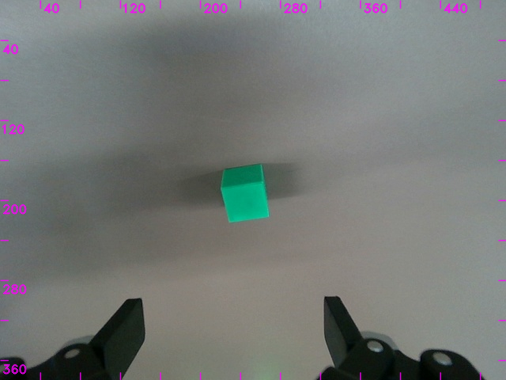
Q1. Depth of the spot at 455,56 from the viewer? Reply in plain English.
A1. The spot at 455,56 sits 227 mm from the camera.

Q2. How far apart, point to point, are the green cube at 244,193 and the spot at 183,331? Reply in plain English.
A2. Measured in 3D, the distance from the green cube at 244,193 to the spot at 183,331 is 245 mm.

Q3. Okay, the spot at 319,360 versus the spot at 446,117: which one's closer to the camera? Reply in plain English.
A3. Looking at the spot at 319,360 and the spot at 446,117, the camera sits closer to the spot at 446,117.

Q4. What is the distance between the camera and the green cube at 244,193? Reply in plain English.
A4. The green cube at 244,193 has a depth from the camera of 248 mm.

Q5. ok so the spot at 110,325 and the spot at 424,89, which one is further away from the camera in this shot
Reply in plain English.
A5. Between the spot at 110,325 and the spot at 424,89, the more distant from the lens is the spot at 424,89.

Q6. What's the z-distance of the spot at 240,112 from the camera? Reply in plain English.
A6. In camera coordinates, the spot at 240,112 has a depth of 249 mm.

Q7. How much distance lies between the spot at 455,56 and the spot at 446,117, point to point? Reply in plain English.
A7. The direct distance between the spot at 455,56 and the spot at 446,117 works out to 48 mm.

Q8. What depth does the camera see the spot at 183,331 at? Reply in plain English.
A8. The camera sees the spot at 183,331 at a depth of 393 mm.

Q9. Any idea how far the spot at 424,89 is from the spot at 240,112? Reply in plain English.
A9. distance from the spot at 424,89 to the spot at 240,112 is roughly 147 mm

